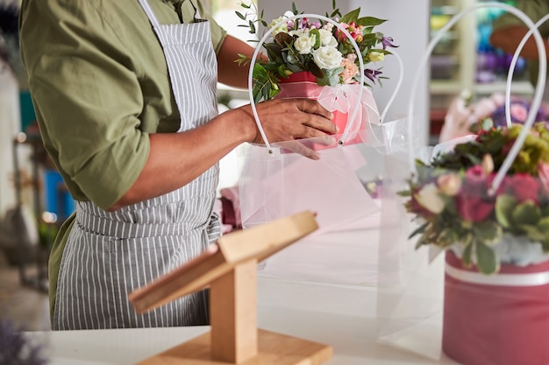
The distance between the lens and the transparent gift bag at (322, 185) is 5.5 feet.
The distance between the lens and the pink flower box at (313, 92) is 5.7 feet.
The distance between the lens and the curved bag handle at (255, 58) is 5.4 feet.
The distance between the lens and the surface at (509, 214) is 4.3 feet.
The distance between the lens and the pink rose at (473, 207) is 4.3 feet.
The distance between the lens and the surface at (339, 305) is 5.3 feet.
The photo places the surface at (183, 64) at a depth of 5.5 feet.
